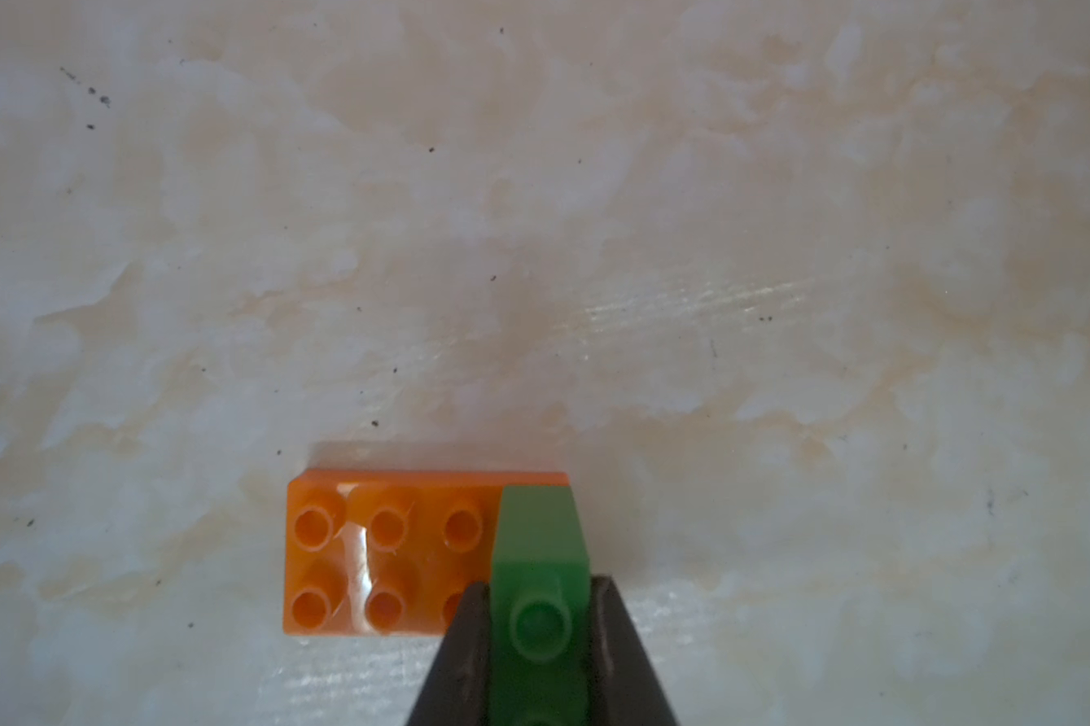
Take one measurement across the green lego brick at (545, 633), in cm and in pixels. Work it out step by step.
Real size ≈ 1.4 cm
Edge pixels: (491, 633), (587, 633)
Size in pixels = 587 - 491 = 96 px
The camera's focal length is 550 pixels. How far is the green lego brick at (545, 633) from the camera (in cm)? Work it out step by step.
Distance from the camera = focal length · real size / size in pixels = 550 · 1.4 / 96 = 8.0 cm
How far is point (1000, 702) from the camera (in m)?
0.134
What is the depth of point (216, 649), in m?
0.131
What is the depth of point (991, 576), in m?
0.136
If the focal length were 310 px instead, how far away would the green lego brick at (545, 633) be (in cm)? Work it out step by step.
Distance from the camera = focal length · real size / size in pixels = 310 · 1.4 / 96 = 4.5 cm
